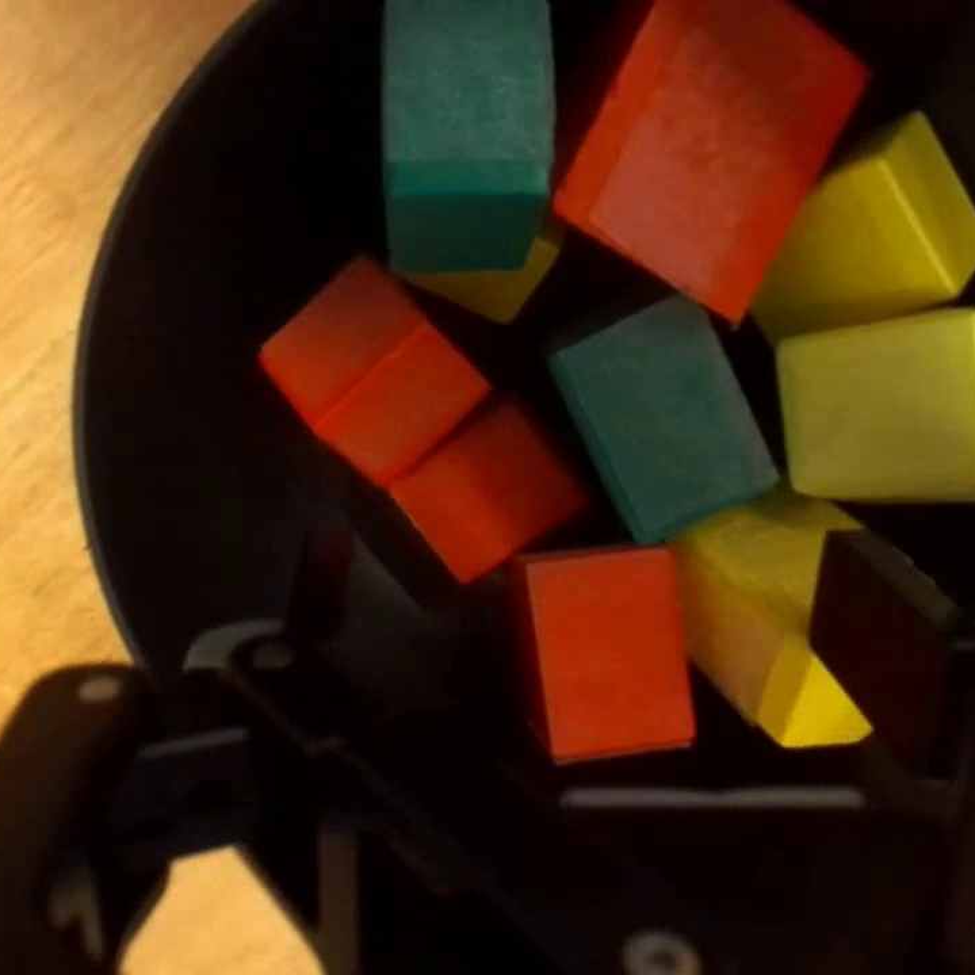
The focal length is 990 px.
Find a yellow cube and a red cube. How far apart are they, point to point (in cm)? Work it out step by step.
Yellow cube: pixel (746, 596), depth ≈ 17.1 cm
Red cube: pixel (610, 654), depth ≈ 17.9 cm
Difference in the image plane ≈ 2.5 cm
Depth difference = 17.9 - 17.1 = 0.8 cm
Straight-line distance = sqrt(difference in the image plane^2 + depth difference^2) = sqrt(2.5^2 + 0.8^2) = 2.6 cm
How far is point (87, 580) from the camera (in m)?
0.234
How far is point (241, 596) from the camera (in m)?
0.191
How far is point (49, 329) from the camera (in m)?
0.217
